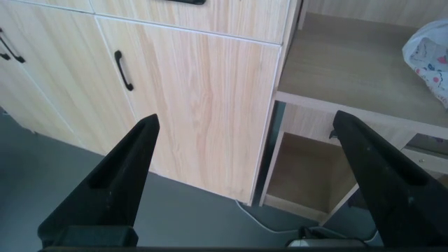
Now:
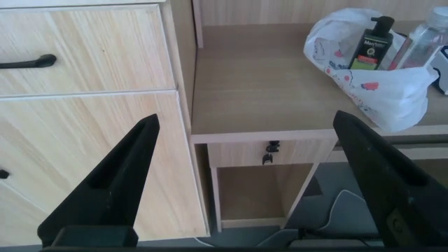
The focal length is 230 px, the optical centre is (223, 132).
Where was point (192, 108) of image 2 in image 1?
[282, 72]
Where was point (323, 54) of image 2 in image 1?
[424, 57]
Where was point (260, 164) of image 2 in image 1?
[326, 140]
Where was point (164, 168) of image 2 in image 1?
[242, 117]
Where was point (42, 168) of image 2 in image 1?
[155, 90]
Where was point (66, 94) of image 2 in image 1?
[199, 30]
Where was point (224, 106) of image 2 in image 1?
[310, 78]
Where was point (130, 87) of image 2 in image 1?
[247, 35]
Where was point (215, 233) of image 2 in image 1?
[256, 205]
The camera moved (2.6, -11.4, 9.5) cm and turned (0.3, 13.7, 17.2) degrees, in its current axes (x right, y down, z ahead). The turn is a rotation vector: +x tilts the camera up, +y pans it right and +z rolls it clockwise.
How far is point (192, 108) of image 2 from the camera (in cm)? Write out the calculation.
Same point in image 1: (282, 72)
Lens distortion: small
Corrected for the turn = (282, 72) rotated by (-0.3, -13.7, -17.2) degrees = (207, 68)
Disparity in y = 68 - 108 = -40 px
Pixels from centre = 68 - 132 = -64 px
Depth = (focal length * move down - pixels from centre * move ahead) / disparity = (230 * (-11.4) - (-64) * 9.5) / (-40) = (-2622 - (-608)) / (-40) = -2014 / (-40) = 50.4 cm
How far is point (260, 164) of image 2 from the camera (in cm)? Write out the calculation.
Same point in image 1: (326, 140)
Lens distortion: small
Corrected for the turn = (326, 140) rotated by (-0.3, -13.7, -17.2) degrees = (264, 120)
Disparity in y = 120 - 164 = -44 px
Pixels from centre = 120 - 132 = -12 px
Depth = (focal length * move down - pixels from centre * move ahead) / disparity = (230 * (-11.4) - (-12) * 9.5) / (-44) = (-2622 - (-114)) / (-44) = -2508 / (-44) = 57.0 cm
